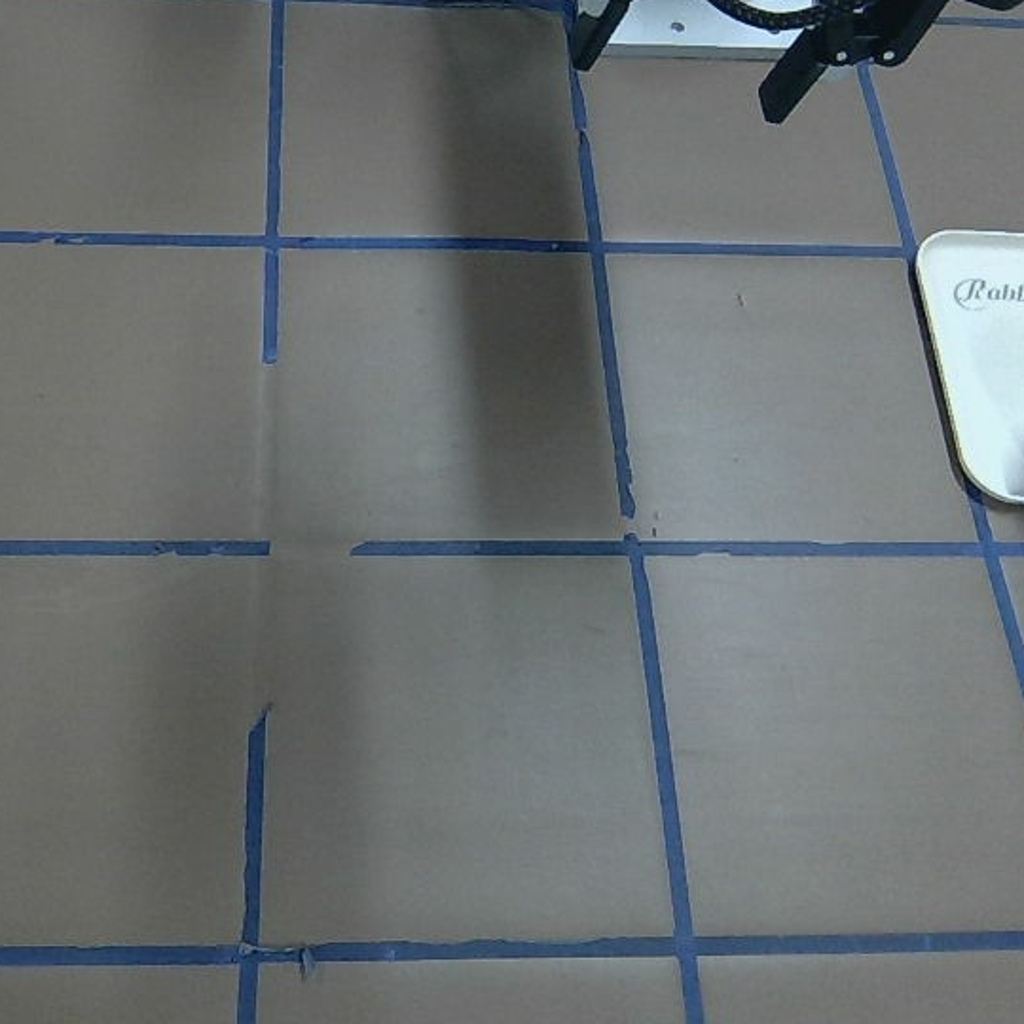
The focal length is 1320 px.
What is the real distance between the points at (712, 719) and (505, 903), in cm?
17.1
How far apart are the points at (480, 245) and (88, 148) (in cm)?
30.7
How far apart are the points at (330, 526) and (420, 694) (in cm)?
12.5
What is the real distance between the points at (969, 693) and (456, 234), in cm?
46.1
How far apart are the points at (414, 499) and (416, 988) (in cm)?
29.1
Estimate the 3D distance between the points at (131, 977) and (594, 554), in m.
0.37
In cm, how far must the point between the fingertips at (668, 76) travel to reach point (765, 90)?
4.5
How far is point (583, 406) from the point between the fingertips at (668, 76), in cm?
37.9
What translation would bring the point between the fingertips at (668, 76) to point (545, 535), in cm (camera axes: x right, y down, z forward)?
-1.4, 23.8, 29.9
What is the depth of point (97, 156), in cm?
100.0
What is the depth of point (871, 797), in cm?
79.3
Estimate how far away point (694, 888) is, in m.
0.76
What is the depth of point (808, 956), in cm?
74.4
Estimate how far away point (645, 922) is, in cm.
74.9
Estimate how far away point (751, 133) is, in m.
1.04
